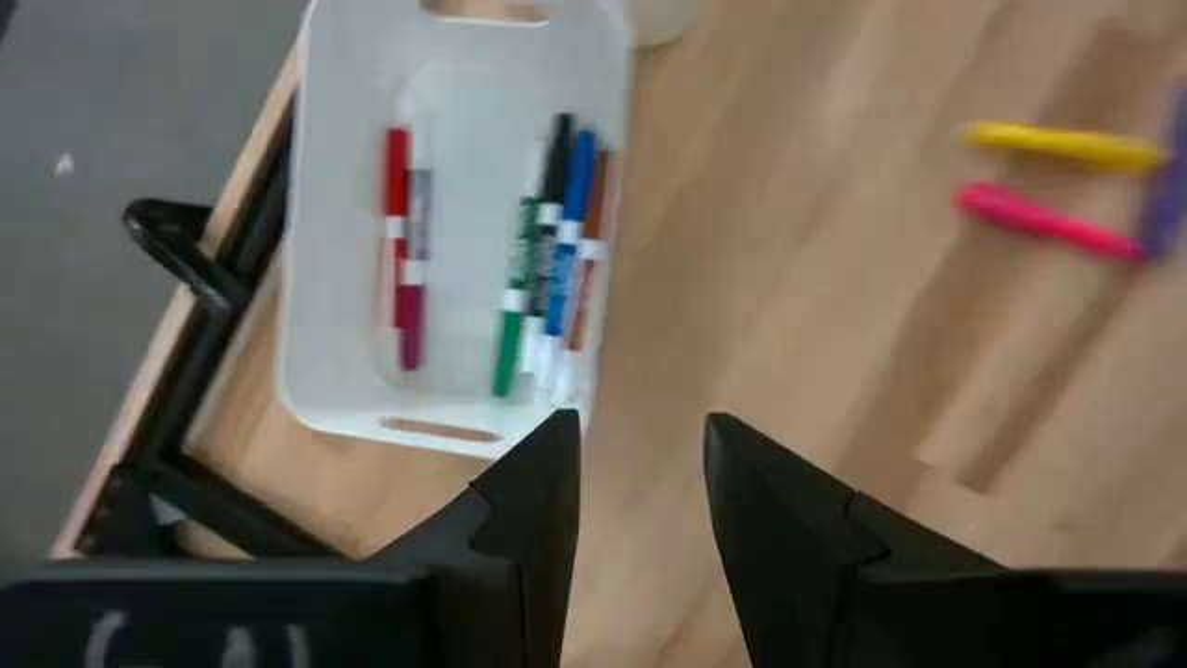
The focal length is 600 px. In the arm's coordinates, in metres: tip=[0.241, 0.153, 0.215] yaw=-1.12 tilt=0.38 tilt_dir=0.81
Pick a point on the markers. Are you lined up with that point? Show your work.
Markers: at (542, 262)
Where the gripper would land: (673, 376)
Offset right in the picture: about -0.067 m
Offset up in the picture: about 0.060 m
Picture right, in the arm's axes = (cos(yaw), sin(yaw)) = (cos(-1.12), sin(-1.12)) = (0.436, -0.900)
Picture up, in the arm's axes = (-sin(yaw), cos(yaw)) = (0.900, 0.436)
Move = offset right * picture right + offset up * picture up = -0.067 * (0.436, -0.900) + 0.060 * (0.900, 0.436) = (0.025, 0.086) m
Target = tip + move = (0.241, 0.153) + (0.025, 0.086) = (0.266, 0.239) m
Distance to move = sqrt(0.025^2 + 0.086^2) = 0.090 m
Lined up (within 0.02 m)? 0.090 >= 0.02, so no
